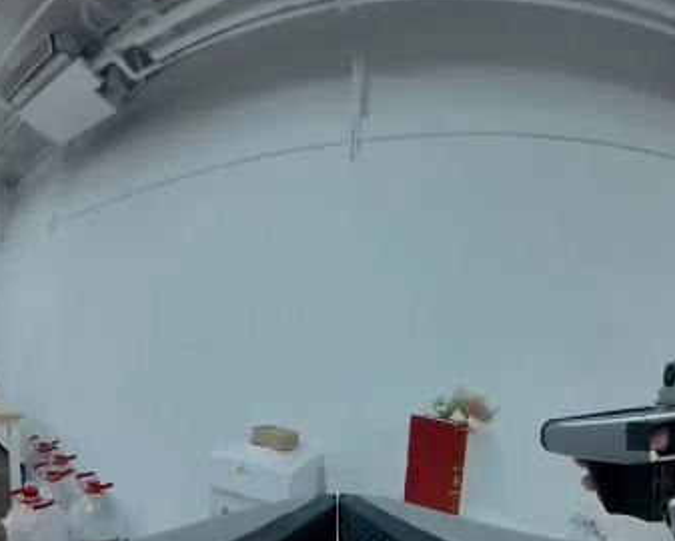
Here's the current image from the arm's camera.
### What is the depth value of the point at <477, 105>, in m?
1.34 metres, roughly.

### What is the depth value of the point at <93, 253>, in m?
1.77 metres, roughly.

### What is the depth value of the point at <371, 75>, in m?
1.58 metres, roughly.

### What is the depth value of the point at <233, 125>, in m?
1.73 metres, roughly.

### What is the depth value of the point at <175, 357>, in m?
1.29 metres, roughly.

### What is the depth value of the point at <343, 279>, in m?
1.18 metres, roughly.

